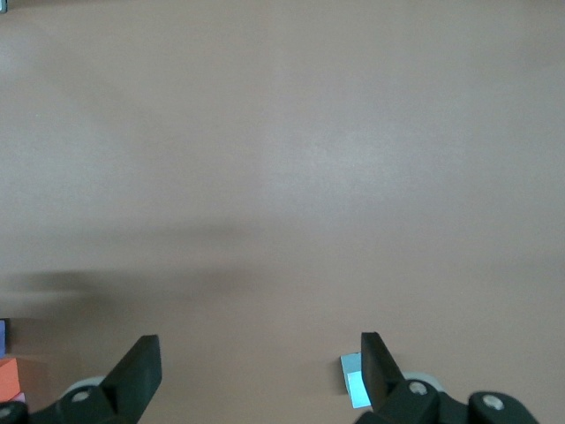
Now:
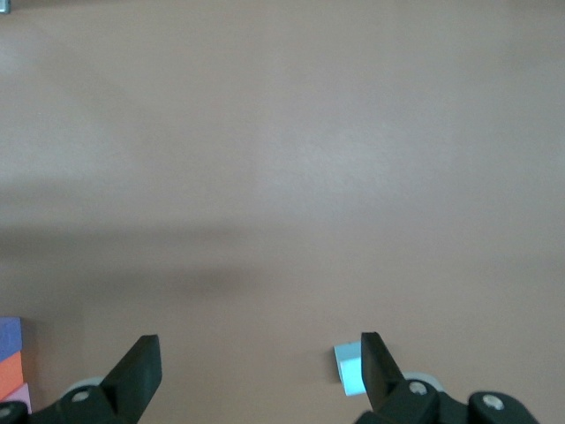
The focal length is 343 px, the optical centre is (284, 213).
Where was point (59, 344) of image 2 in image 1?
[57, 353]
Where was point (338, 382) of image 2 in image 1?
[345, 394]
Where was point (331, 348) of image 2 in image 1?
[338, 358]
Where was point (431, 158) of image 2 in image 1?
[442, 161]
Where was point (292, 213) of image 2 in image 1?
[297, 218]
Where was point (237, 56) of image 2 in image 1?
[240, 56]
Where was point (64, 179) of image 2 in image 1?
[62, 183]
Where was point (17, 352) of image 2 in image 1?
[13, 359]
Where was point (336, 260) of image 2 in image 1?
[343, 266]
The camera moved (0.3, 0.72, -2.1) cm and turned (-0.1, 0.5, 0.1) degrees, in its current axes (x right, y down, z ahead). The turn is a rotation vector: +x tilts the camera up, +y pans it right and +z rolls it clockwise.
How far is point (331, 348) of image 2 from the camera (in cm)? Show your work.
Match in image 1: (338, 358)
Lens distortion: small
Corrected for the turn = (338, 358) rotated by (0.1, -0.5, -0.1) degrees = (335, 357)
Parallax in y = 357 - 348 = 9 px, too small to triangulate
Depth by eye ~ 61.3 cm
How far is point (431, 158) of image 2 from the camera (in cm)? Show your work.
Match in image 1: (442, 161)
Lens distortion: small
Corrected for the turn = (442, 161) rotated by (0.1, -0.5, -0.1) degrees = (438, 160)
Parallax in x = 438 - 431 = 7 px, too small to triangulate
Depth by eye ~ 58.9 cm
